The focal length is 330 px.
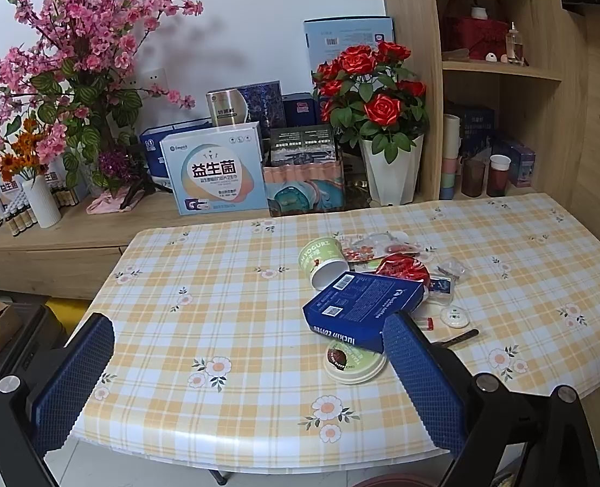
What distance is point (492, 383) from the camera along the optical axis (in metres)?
0.075

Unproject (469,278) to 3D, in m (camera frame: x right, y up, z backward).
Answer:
(0.326, -0.070, -0.578)

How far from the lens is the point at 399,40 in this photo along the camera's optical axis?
2.695 feet

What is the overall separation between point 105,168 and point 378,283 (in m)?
0.977

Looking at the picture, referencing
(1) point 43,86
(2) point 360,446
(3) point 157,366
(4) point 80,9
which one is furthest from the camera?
(1) point 43,86

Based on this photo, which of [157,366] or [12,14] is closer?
[157,366]

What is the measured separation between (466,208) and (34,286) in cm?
150.8

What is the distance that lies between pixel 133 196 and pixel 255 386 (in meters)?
0.890

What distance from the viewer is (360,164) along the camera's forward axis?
105.5 cm

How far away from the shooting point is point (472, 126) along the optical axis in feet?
3.209

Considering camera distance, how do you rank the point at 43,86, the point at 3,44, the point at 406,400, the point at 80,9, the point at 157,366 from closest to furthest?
1. the point at 406,400
2. the point at 157,366
3. the point at 80,9
4. the point at 43,86
5. the point at 3,44

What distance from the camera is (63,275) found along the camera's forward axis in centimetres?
95.7

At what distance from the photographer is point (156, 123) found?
1.070 m

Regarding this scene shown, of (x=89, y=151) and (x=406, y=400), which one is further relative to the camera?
(x=89, y=151)

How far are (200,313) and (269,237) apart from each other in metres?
0.261

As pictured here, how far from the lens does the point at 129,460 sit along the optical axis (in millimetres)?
726

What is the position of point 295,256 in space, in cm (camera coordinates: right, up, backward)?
(-0.9, -2.7, -68.9)

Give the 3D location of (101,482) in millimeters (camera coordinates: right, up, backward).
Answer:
(-523, -712, -645)

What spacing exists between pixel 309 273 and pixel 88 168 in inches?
38.35

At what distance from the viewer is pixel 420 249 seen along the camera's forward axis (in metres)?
0.670

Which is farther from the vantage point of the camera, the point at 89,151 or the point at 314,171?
the point at 89,151

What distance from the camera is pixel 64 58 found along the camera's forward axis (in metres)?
0.684

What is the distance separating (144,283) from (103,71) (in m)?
0.688
